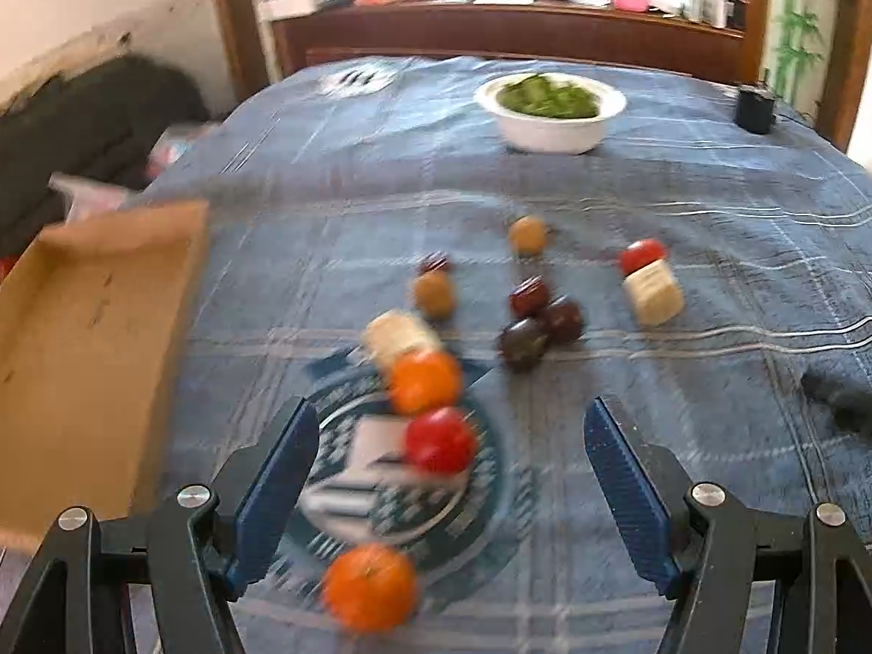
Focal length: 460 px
Q1. depth from camera for the partly hidden orange @ (371, 588)
(Unit: cm) No need to be exact. Format: JSON
A1. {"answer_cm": 14}

Q2. How broad is the red tomato @ (441, 443)? (Unit: cm) No need to be exact. Format: JSON
A2. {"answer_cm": 3}

